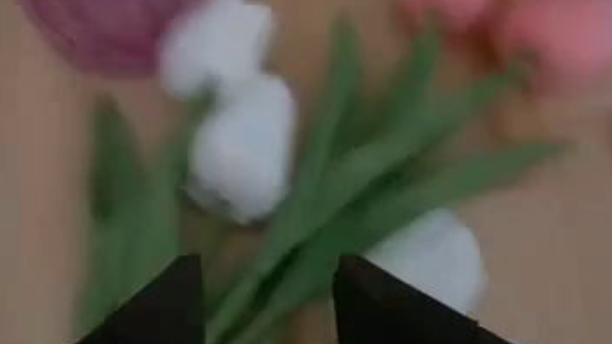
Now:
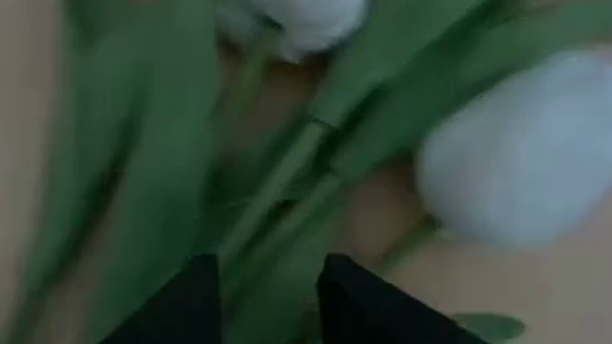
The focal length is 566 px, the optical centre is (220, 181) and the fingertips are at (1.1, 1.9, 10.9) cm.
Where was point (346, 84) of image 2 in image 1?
[274, 245]
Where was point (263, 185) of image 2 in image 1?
[219, 313]
